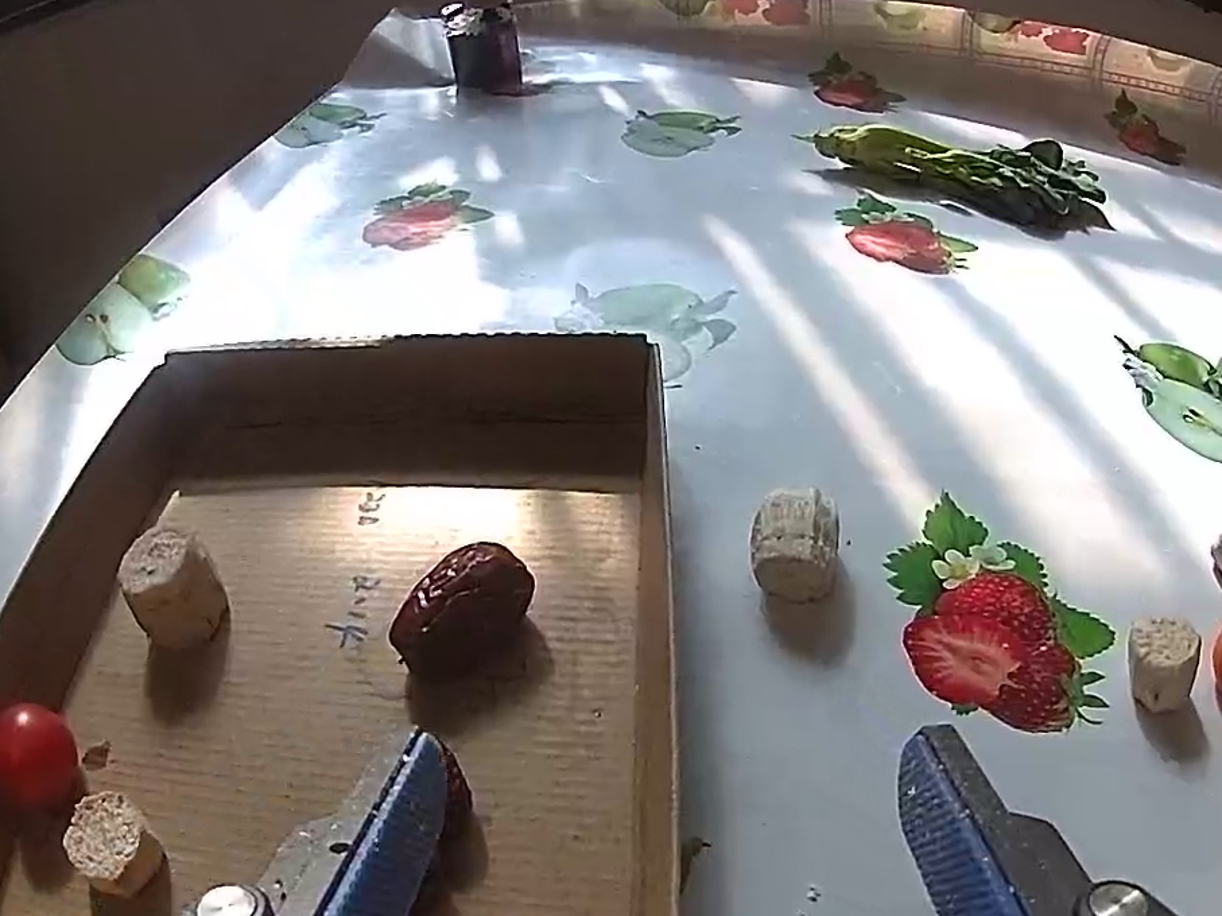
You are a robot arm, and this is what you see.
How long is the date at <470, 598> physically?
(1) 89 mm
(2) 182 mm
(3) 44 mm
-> 3
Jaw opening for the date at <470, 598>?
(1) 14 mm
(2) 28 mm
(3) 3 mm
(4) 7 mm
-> 2
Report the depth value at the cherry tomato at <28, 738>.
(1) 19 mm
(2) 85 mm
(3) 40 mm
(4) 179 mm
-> 4
